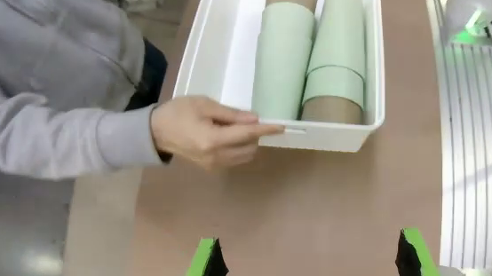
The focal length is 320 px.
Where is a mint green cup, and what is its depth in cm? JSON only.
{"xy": [340, 37], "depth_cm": 44.1}
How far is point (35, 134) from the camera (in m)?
0.36
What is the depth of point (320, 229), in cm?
55.6
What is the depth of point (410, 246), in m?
0.11
